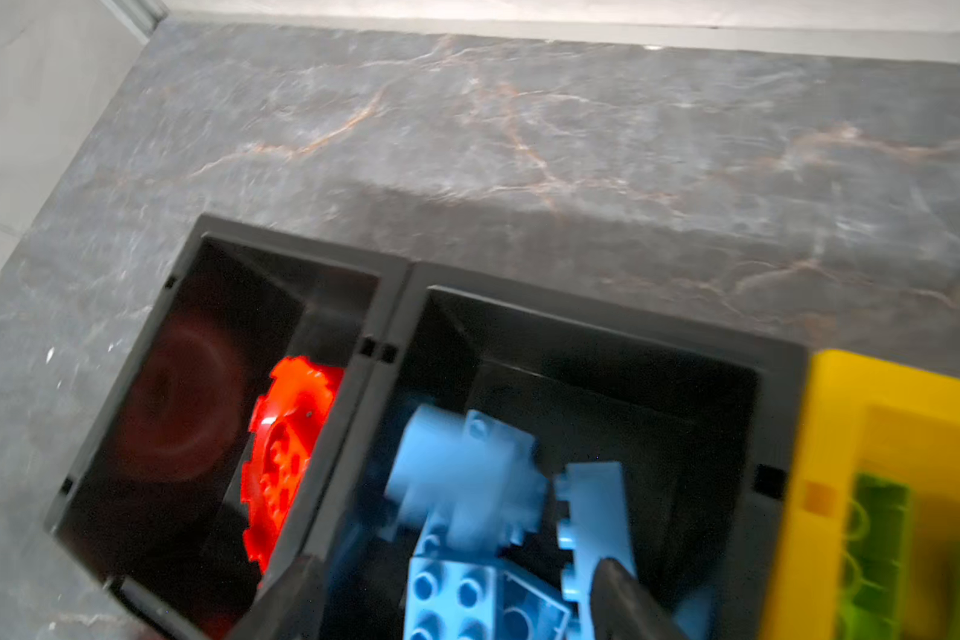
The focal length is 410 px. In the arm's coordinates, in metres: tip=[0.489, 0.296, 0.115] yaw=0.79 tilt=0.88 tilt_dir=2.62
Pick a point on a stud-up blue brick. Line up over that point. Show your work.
Stud-up blue brick: at (590, 485)
Spot straight below the gripper: (508, 547)
Error right in the image ~ 0.033 m
Error up in the image ~ 0.021 m
Image right, in the arm's axes = (cos(yaw), sin(yaw)) = (cos(0.79), sin(0.79)) = (0.704, 0.710)
Image up, in the arm's axes = (-sin(yaw), cos(yaw)) = (-0.710, 0.704)
Move = error right * image right + error up * image up = 0.033 * (0.704, 0.710) + 0.021 * (-0.710, 0.704) = (0.008, 0.038) m
New position = tip + move = (0.489, 0.296) + (0.008, 0.038) = (0.497, 0.334) m
Length of the move = sqrt(0.008**2 + 0.038**2) = 0.039 m
Lined up before moving (within 0.02 m)? 0.039 >= 0.02, so no
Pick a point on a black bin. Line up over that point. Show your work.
Black bin: at (264, 296)
Spot straight below the gripper: (508, 547)
Error right in the image ~ -0.130 m
Error up in the image ~ 0.118 m
Image right, in the arm's axes = (cos(yaw), sin(yaw)) = (cos(0.79), sin(0.79)) = (0.704, 0.710)
Image up, in the arm's axes = (-sin(yaw), cos(yaw)) = (-0.710, 0.704)
Move = error right * image right + error up * image up = -0.130 * (0.704, 0.710) + 0.118 * (-0.710, 0.704) = (-0.175, -0.009) m
New position = tip + move = (0.489, 0.296) + (-0.175, -0.009) = (0.314, 0.287) m
Length of the move = sqrt((-0.175)**2 + (-0.009)**2) = 0.175 m
Lined up before moving (within 0.02 m)? 0.175 >= 0.02, so no
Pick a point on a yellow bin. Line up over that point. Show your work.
Yellow bin: at (912, 424)
Spot straight below the gripper: (508, 547)
Error right in the image ~ 0.109 m
Error up in the image ~ 0.031 m
Image right, in the arm's axes = (cos(yaw), sin(yaw)) = (cos(0.79), sin(0.79)) = (0.704, 0.710)
Image up, in the arm's axes = (-sin(yaw), cos(yaw)) = (-0.710, 0.704)
Move = error right * image right + error up * image up = 0.109 * (0.704, 0.710) + 0.031 * (-0.710, 0.704) = (0.055, 0.099) m
New position = tip + move = (0.489, 0.296) + (0.055, 0.099) = (0.544, 0.395) m
Length of the move = sqrt(0.055**2 + 0.099**2) = 0.113 m
Lined up before moving (within 0.02 m)? 0.113 >= 0.02, so no
